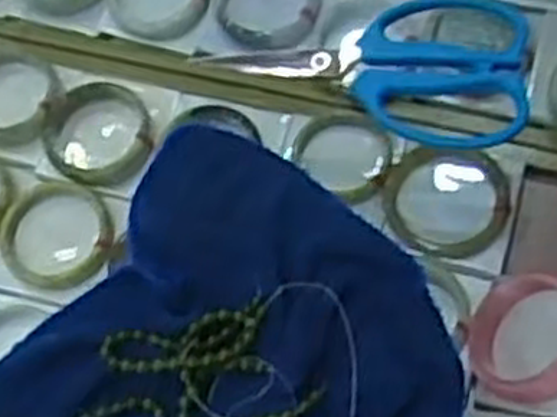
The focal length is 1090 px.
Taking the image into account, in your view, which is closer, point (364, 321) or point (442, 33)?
point (364, 321)

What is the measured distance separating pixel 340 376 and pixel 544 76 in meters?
0.275

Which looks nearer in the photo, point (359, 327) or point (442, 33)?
point (359, 327)

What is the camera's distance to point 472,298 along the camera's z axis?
2.153ft

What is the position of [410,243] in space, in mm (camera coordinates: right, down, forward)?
(80, 21, 659)

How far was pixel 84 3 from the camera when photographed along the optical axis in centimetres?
77.8

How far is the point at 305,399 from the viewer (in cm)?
52.6

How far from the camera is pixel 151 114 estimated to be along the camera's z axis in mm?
732

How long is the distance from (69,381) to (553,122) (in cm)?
34.6

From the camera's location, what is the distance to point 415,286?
54.1 cm

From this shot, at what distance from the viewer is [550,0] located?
730 mm

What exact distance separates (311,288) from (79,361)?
0.120 meters

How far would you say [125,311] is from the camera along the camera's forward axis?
1.829 ft

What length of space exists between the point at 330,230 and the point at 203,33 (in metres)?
0.240

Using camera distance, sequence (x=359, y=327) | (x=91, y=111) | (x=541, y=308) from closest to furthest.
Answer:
(x=359, y=327)
(x=541, y=308)
(x=91, y=111)

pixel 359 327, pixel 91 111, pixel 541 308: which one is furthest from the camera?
pixel 91 111

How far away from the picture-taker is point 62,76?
75.4 centimetres

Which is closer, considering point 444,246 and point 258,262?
point 258,262

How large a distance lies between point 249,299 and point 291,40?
0.814 ft

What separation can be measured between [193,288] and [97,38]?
0.281m

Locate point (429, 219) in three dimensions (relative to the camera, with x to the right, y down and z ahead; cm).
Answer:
(9.4, 0.7, 67.5)

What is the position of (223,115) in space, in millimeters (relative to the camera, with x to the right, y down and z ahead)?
(-36, -61, 711)

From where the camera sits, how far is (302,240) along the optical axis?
566 millimetres
